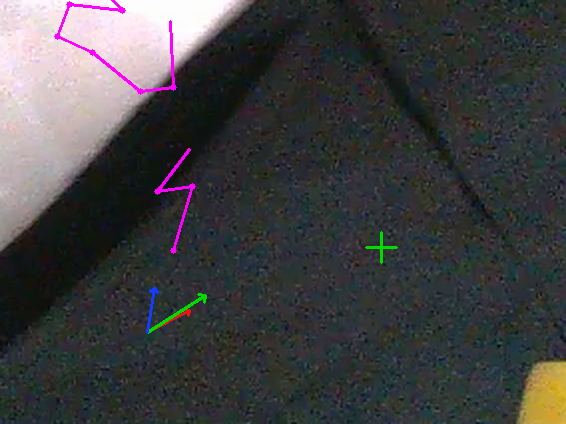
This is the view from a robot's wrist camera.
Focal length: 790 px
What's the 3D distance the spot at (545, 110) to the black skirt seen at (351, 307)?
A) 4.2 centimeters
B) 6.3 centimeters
B
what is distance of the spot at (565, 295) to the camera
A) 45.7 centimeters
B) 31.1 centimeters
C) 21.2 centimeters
C
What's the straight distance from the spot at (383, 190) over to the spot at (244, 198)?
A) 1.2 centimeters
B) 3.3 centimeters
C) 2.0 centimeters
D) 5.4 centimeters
B
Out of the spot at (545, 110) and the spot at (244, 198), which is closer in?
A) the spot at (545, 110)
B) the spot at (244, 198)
B
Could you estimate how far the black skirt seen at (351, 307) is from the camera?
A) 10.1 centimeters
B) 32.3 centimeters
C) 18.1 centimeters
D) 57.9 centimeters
C
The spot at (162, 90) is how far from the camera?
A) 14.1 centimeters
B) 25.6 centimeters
A
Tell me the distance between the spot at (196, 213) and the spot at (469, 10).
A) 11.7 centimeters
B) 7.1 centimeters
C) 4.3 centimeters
B
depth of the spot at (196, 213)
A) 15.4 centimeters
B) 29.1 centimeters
A
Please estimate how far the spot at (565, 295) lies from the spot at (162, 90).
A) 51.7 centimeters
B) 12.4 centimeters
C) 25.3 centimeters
B
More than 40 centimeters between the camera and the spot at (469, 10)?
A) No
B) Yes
A
